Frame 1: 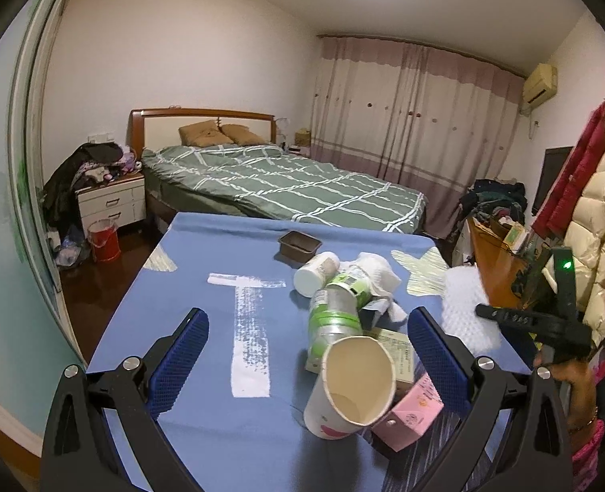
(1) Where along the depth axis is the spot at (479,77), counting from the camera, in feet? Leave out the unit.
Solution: 6.1
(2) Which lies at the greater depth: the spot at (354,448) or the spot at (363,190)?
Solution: spot at (363,190)
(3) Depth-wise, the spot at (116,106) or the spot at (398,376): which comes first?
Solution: spot at (398,376)
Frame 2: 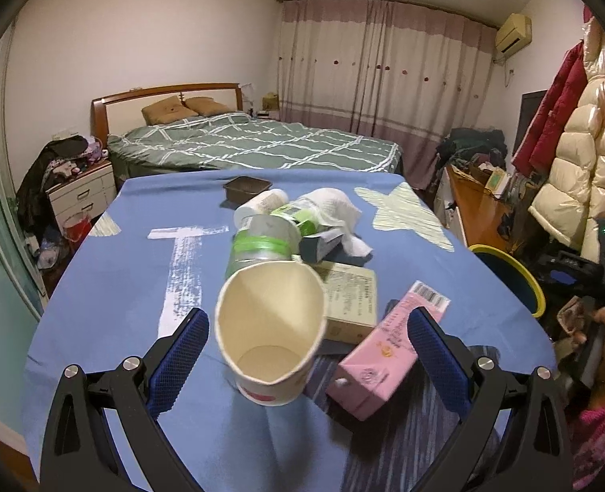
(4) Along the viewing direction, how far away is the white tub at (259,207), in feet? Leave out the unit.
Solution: 1.0
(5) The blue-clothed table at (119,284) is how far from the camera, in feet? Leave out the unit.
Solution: 0.7
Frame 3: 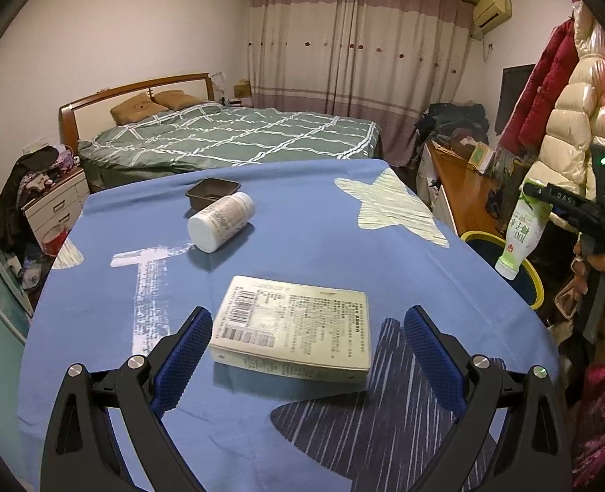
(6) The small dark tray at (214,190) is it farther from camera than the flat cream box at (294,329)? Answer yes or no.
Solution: yes
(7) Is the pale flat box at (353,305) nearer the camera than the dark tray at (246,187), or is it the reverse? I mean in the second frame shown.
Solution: pale flat box
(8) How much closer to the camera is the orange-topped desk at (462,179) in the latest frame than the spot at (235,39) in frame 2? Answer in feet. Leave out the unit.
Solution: 3.4
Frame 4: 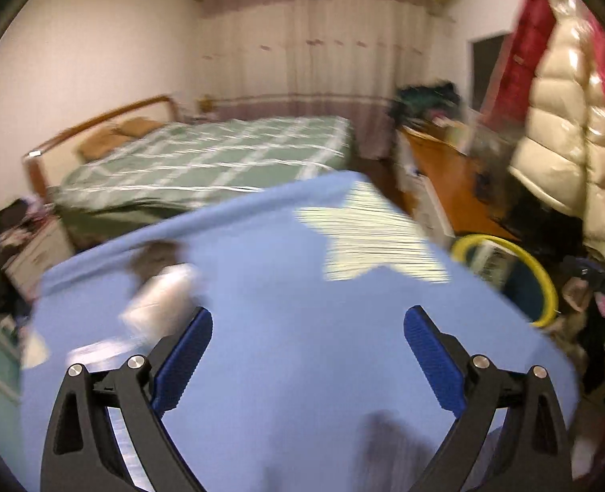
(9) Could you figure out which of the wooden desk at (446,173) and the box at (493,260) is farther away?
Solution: wooden desk
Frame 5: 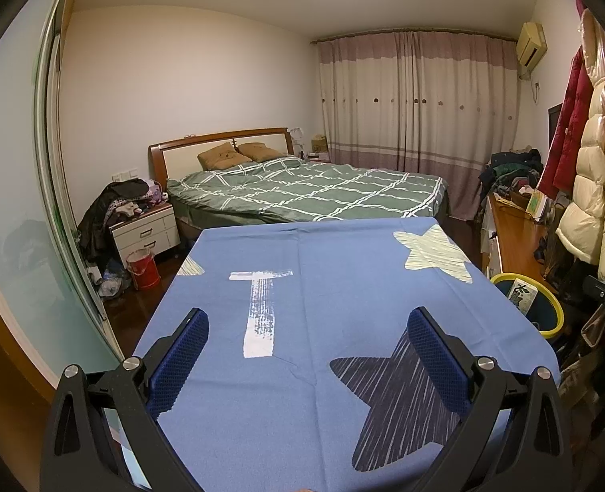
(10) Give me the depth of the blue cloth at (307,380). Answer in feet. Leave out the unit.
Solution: 0.8
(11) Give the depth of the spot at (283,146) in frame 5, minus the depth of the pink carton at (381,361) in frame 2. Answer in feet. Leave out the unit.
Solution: 9.7
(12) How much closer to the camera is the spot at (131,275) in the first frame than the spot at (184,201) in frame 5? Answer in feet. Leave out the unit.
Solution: 1.5
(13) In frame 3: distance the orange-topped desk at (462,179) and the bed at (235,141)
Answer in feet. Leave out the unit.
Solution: 4.2
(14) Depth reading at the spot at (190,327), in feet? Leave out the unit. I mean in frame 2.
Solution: 0.3
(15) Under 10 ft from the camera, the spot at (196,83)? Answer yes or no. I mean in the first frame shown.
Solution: yes
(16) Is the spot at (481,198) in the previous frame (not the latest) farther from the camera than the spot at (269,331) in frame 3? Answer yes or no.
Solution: yes
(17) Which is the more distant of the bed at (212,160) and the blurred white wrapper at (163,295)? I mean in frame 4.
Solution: bed
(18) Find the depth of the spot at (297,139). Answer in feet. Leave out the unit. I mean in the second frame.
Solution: 5.6
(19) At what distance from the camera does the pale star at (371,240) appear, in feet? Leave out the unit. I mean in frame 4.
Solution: 1.0
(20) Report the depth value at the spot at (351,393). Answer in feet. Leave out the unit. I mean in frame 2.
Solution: 0.4
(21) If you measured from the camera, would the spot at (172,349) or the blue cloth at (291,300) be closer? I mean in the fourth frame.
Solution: spot at (172,349)
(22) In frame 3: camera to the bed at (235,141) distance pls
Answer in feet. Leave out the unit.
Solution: 4.1
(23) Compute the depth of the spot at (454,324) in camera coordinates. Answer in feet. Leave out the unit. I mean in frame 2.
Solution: 0.7
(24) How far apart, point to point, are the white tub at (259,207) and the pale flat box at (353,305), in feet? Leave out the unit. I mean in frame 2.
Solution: 0.6
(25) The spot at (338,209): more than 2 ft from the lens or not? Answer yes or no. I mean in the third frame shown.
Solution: no
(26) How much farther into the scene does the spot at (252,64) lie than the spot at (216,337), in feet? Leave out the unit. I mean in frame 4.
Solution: 7.1
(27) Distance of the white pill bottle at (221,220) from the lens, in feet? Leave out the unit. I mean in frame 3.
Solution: 0.8
